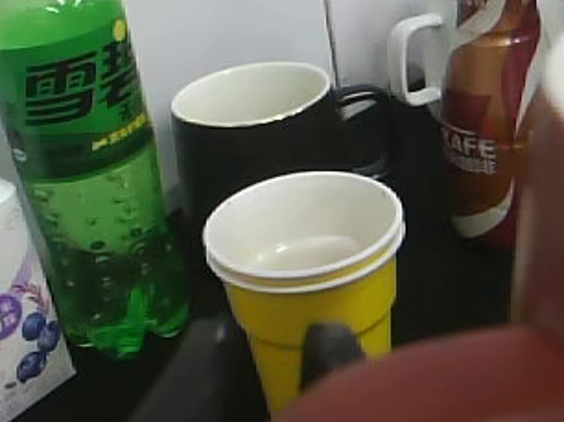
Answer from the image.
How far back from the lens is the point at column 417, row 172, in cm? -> 52.4 cm.
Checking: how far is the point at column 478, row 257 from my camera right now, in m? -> 0.439 m.
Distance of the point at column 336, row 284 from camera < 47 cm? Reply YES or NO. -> YES.
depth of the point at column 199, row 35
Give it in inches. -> 20.3 in.
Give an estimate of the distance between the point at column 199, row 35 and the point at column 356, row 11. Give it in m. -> 0.133 m.
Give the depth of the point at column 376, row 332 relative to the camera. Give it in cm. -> 32.9 cm.
